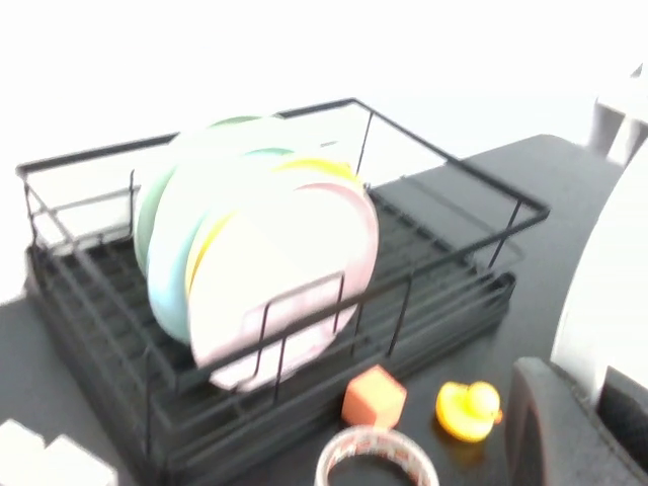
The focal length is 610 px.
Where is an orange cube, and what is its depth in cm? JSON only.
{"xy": [373, 397], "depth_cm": 52.1}
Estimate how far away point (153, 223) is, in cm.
52.0
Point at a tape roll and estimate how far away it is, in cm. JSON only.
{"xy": [375, 460], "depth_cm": 50.9}
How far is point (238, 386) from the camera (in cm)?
51.1
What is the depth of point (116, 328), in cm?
58.9
